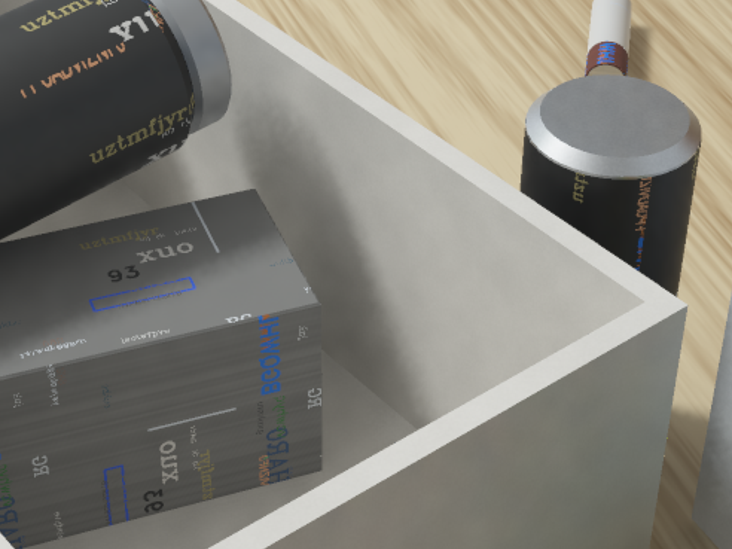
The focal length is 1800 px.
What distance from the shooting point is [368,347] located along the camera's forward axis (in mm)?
631

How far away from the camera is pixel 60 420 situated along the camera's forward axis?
552mm

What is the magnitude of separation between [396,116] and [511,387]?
0.425 ft

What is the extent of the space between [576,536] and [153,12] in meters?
0.210

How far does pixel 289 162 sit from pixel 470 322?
0.313ft

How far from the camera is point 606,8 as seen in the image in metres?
0.823

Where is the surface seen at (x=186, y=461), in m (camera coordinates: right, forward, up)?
(-0.058, 0.583, -0.061)

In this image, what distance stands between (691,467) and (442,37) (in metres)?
0.290

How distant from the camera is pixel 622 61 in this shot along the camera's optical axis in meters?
0.791

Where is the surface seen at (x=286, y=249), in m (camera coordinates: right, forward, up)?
(-0.026, 0.584, 0.008)

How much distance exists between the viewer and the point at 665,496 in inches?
23.90

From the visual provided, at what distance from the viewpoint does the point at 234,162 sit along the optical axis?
0.655m

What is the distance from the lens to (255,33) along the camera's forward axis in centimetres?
60.7

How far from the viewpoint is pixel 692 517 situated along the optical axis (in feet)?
1.960

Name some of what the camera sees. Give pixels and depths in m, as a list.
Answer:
- box [119,368]: 0.548 m
- battery [609,34]: 0.804 m
